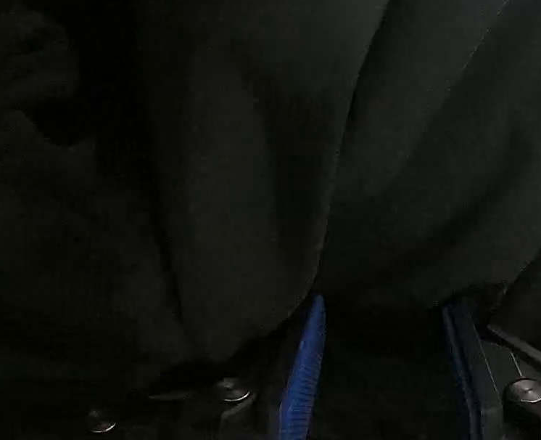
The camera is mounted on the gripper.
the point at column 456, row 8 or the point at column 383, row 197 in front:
the point at column 456, row 8
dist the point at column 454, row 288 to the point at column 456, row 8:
2.8 inches
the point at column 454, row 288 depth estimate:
4.3 inches
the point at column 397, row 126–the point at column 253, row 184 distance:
1.3 inches
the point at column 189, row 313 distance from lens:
3.9 inches
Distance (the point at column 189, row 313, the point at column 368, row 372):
2.3 inches
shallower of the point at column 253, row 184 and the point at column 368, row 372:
the point at column 253, row 184
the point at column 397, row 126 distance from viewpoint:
3.6 inches
